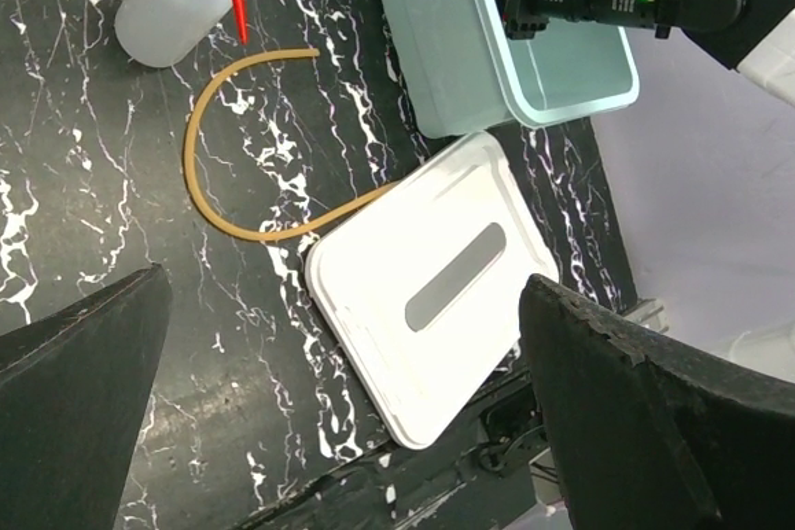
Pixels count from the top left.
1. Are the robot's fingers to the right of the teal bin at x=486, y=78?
no
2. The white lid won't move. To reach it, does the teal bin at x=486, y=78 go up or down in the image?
down
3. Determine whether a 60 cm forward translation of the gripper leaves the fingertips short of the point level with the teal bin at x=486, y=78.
no
